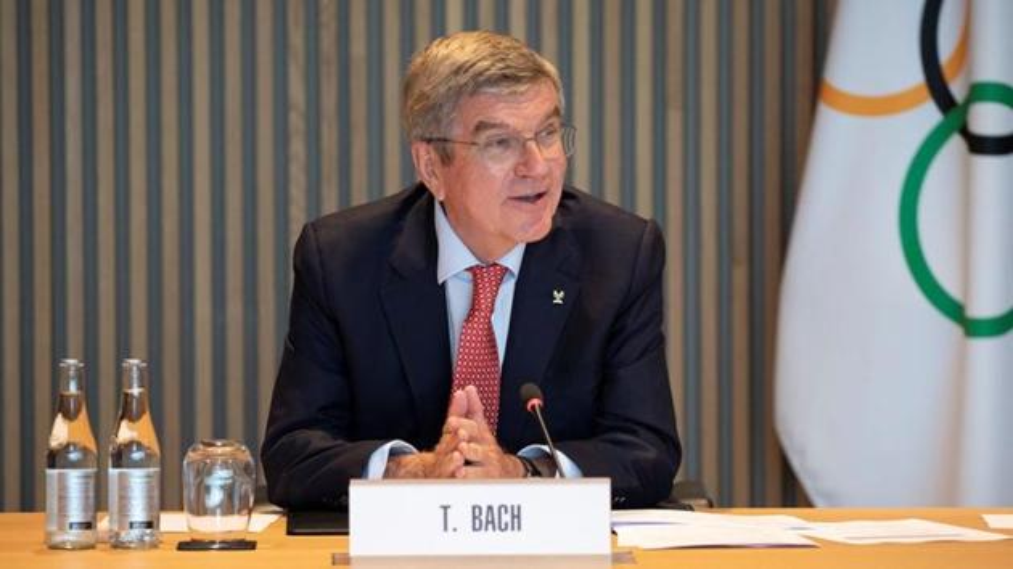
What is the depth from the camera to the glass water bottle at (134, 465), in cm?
498.8
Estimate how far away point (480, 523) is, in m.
4.672
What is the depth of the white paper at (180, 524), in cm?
560.9
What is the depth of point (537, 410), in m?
5.289
